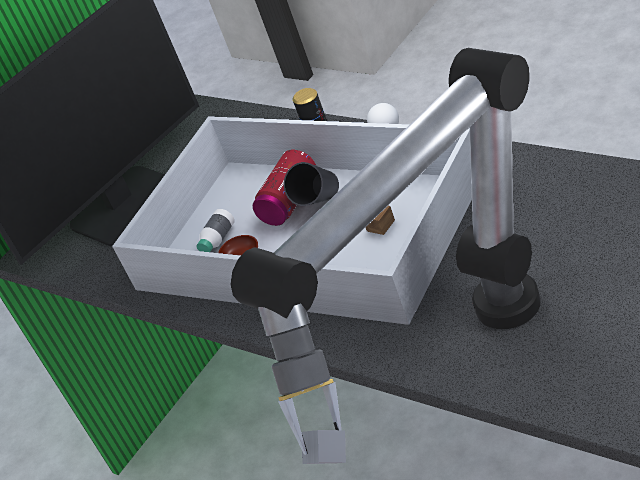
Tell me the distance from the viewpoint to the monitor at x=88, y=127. 2.56 m
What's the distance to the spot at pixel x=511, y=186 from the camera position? 2.00 m
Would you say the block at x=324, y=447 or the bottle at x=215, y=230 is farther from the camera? the bottle
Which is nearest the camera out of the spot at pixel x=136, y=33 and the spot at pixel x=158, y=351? the spot at pixel x=136, y=33
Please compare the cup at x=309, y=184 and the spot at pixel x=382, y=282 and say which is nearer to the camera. the spot at pixel x=382, y=282
